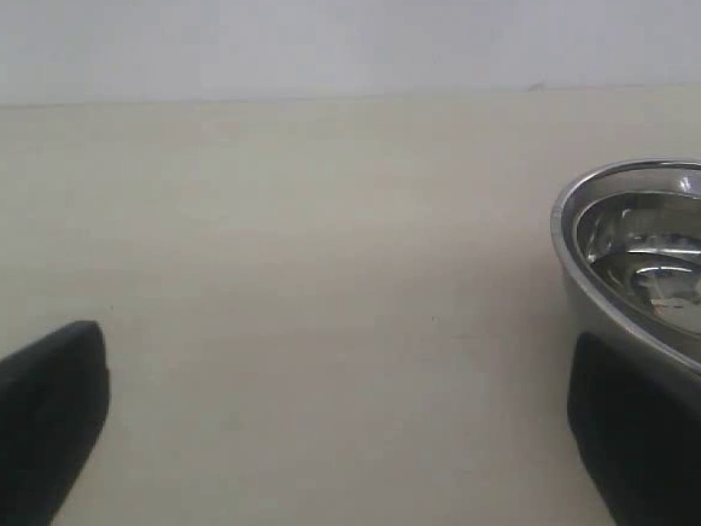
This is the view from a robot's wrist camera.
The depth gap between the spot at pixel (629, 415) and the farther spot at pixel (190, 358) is 255 millimeters.
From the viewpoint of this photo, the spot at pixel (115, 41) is 605 millimeters away.
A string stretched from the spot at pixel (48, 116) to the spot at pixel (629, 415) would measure 654 millimeters.
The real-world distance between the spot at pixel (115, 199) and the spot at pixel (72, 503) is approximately 423 millimeters.
